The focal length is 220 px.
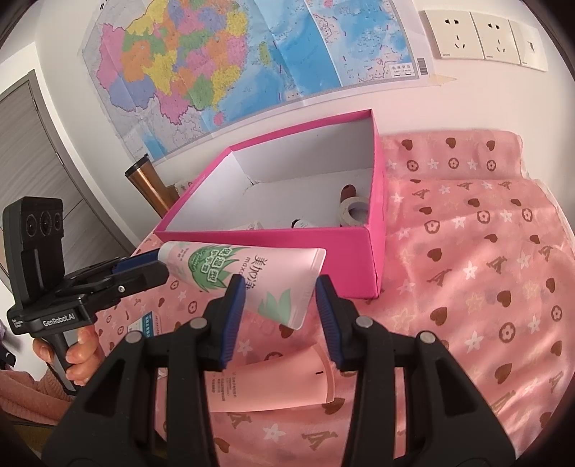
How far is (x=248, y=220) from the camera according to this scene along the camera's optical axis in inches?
15.48

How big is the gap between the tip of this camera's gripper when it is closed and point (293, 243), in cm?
5.3

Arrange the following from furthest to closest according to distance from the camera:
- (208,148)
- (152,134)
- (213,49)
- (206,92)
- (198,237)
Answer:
(152,134) → (208,148) → (206,92) → (213,49) → (198,237)

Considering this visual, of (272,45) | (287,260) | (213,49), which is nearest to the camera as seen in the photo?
(287,260)

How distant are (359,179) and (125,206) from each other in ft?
4.165

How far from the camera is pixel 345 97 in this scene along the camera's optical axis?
0.314 m

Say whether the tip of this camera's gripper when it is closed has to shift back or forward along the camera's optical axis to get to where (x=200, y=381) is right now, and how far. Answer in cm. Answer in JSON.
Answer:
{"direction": "back", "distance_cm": 7.7}

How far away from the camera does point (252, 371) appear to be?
17.2cm

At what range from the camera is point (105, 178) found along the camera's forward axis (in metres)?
0.965

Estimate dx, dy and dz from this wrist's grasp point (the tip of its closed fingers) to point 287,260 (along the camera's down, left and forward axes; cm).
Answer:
(-1.6, -0.4, 0.1)

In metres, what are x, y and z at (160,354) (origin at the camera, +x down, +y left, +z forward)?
(0.047, 0.043, 0.062)

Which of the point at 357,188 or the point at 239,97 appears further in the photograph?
the point at 239,97

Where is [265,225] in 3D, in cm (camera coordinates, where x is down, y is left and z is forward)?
(0.0, 2.2, 36.2)

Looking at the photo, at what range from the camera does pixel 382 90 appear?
0.911 ft

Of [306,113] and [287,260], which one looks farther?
[306,113]

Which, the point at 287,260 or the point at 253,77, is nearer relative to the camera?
the point at 287,260

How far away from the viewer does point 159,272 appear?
0.146 meters

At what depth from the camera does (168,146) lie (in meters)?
0.572

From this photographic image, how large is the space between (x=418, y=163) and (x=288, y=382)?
358 millimetres

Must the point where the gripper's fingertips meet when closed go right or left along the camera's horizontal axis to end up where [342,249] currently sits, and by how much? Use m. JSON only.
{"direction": "right", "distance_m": 0.046}

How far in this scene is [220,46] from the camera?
0.310m

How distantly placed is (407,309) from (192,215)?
1.109ft

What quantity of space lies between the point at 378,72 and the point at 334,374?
1.310 feet

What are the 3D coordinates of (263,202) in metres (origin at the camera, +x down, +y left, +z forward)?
(-0.044, 0.029, 0.415)

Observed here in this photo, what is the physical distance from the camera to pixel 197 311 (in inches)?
11.19

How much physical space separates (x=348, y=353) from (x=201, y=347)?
52 millimetres

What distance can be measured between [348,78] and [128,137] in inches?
28.97
